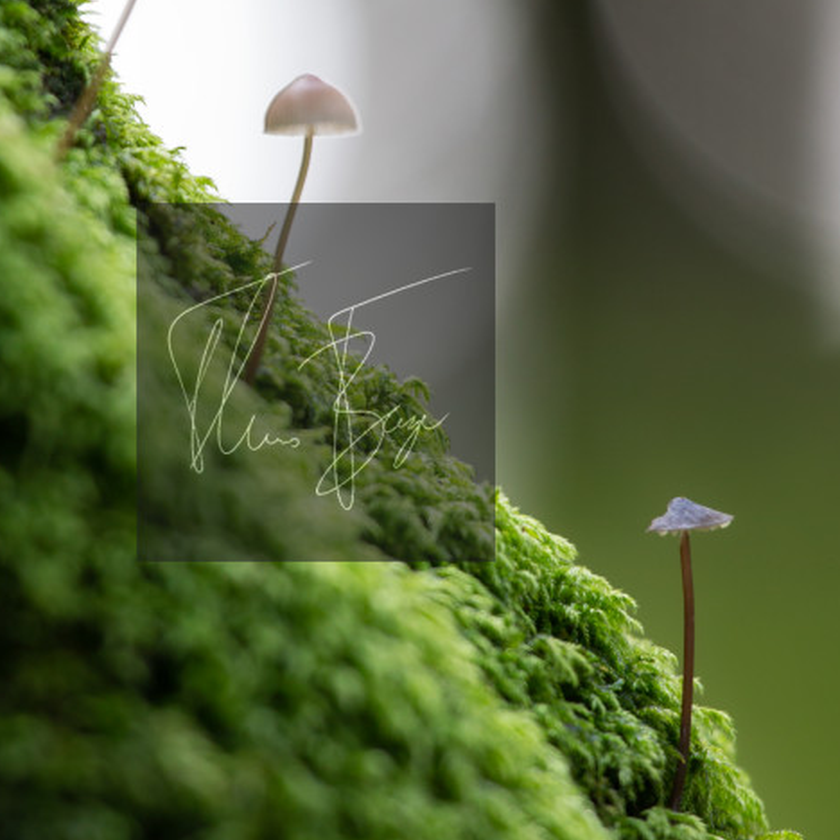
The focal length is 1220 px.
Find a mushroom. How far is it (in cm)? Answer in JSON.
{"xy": [684, 528], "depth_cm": 10.8}
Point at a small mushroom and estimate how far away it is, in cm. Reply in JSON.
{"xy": [306, 124], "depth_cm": 11.9}
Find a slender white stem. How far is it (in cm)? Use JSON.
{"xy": [279, 264], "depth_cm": 10.8}
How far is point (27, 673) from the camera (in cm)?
6.1
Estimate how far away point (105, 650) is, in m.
0.063
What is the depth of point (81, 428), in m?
0.067
